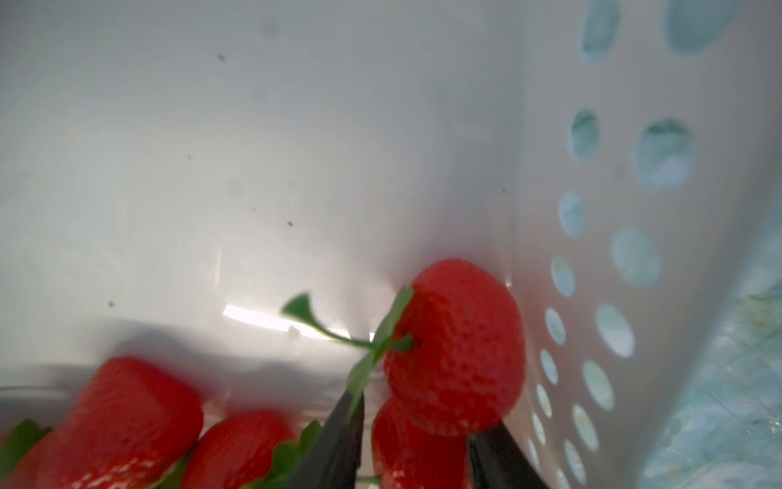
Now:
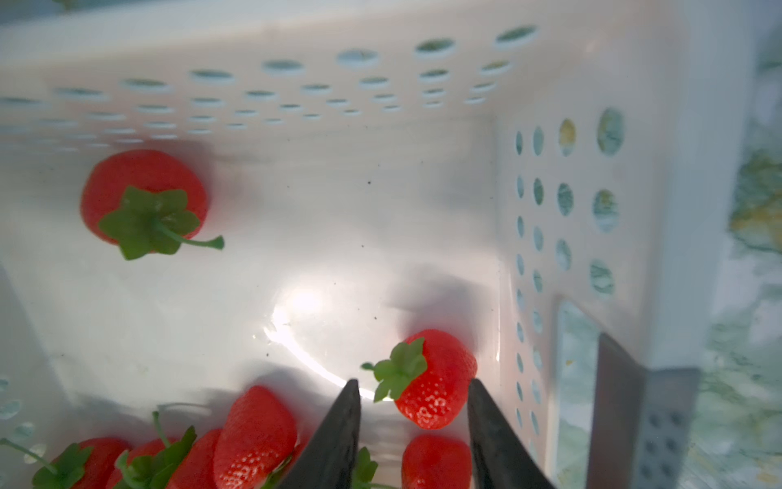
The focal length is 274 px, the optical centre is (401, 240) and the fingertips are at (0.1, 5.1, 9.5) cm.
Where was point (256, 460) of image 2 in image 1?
[108, 479]
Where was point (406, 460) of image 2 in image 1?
[377, 436]
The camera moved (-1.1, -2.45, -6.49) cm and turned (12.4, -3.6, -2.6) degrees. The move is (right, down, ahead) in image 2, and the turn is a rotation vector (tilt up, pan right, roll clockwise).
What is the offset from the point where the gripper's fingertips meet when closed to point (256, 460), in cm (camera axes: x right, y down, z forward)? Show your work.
Match in image 1: (108, 479)
Lens distortion: small
Without the rotation = (108, 479) rotated by (-12.4, 3.6, 2.6) degrees = (65, 567)
Parallax in x = 65 - 256 = -191 px
Pixels from centre = 65 - 401 = -336 px
Depth = (focal length * move right - pixels from centre * move ahead) / parallax = (274 * (-1.1) - (-336) * (-6.49)) / (-191) = (-301.4 - 2180.64) / (-191) = -2482.04 / (-191) = 13.0 cm
Right of the camera ~ -7.0 cm
Down from the camera ~ 9.8 cm
From the fingertips = (right, down, depth) - fingertips = (-7.0, 9.8, 13.0) - (0.1, 5.1, 9.5) = (-7.1, 4.7, 3.5) cm
Would closing now pinch that exact spot? no
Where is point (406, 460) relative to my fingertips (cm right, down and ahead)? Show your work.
Match in image 1: (377, 436)
Lens distortion: small
Without the rotation = (377, 436) rotated by (-12.4, 3.6, 2.6) degrees = (379, 541)
Parallax in y = 541 - 460 = 81 px
Pixels from centre = 541 - 240 = 301 px
Depth = (focal length * move down - pixels from centre * move ahead) / parallax = (274 * (-2.45) - 301 * (-6.49)) / 81 = (-671.3 - (-1953.49)) / 81 = 1282.19 / 81 = 15.8 cm
Right of the camera ~ 0.2 cm
Down from the camera ~ 11.9 cm
From the fingertips = (right, down, depth) - fingertips = (0.2, 11.9, 15.8) - (0.1, 5.1, 9.5) = (0.1, 6.8, 6.3) cm
Would closing now pinch that exact spot? no
